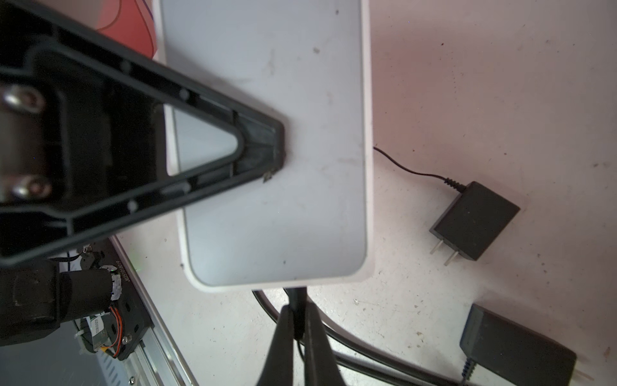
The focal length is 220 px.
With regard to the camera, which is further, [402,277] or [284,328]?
[402,277]

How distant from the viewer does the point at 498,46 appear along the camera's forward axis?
0.204 metres

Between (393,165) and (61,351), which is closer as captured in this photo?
(393,165)

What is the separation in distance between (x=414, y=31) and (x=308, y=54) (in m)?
0.243

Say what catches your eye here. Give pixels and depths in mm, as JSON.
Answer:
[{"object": "printed label", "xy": [124, 272], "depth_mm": 347}, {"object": "black plug", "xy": [297, 298], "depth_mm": 90}, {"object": "white switch", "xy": [277, 67], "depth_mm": 71}]

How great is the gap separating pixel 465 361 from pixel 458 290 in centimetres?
5.0

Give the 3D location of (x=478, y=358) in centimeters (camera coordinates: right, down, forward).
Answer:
(13.0, 11.0, 15.3)

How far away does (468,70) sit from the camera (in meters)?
0.209

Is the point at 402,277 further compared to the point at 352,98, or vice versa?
the point at 402,277

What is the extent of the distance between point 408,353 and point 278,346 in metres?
0.179

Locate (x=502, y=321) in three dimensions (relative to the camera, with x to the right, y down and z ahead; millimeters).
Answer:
(147, 86, 153)

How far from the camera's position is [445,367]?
177 mm

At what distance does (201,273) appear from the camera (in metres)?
0.078

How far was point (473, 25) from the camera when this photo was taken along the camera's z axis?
215 millimetres

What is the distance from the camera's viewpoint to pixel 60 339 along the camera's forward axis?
38.4 centimetres

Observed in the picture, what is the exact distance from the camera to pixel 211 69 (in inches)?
2.76

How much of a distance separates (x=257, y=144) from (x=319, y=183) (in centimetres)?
2.4

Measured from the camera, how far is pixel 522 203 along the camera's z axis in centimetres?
17.6
